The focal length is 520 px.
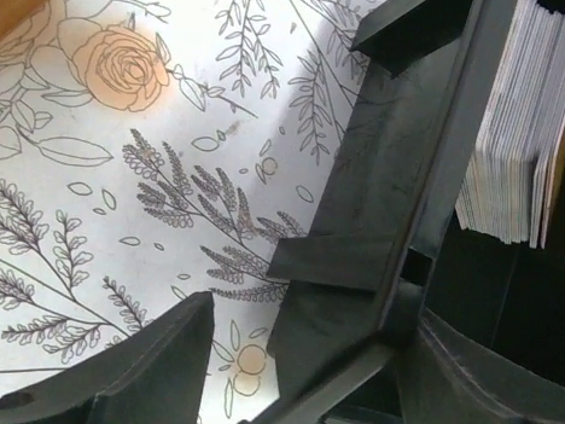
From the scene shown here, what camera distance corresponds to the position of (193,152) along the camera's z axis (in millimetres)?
175

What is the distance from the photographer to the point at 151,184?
0.169 metres

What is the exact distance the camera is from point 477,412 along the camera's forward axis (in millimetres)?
75

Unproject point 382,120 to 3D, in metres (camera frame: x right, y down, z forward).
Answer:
(0.033, -0.030, 0.172)

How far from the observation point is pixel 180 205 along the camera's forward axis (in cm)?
17.2

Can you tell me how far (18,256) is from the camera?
15.3 centimetres

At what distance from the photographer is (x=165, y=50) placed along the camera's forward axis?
17.3cm

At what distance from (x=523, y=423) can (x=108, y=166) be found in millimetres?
139

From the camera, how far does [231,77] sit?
182 mm

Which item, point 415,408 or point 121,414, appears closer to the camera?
point 121,414

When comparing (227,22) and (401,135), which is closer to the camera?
(401,135)

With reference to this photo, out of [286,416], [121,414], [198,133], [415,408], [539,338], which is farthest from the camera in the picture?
[539,338]

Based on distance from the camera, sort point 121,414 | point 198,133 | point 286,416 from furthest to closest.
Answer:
point 198,133 → point 286,416 → point 121,414

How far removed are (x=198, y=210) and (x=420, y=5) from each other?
9.7 cm

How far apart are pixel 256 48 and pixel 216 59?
15 millimetres

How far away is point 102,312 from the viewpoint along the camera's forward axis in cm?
16.0

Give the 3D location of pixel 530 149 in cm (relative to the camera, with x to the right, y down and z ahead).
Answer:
(7.3, -1.9, 15.0)

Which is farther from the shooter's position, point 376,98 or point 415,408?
point 376,98

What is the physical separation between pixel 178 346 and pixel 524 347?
157 mm

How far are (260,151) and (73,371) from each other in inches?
4.29

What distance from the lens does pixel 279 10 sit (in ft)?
0.625

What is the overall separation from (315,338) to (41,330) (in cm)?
8.0

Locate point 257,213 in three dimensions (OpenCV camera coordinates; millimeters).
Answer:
(-8, 1, 182)
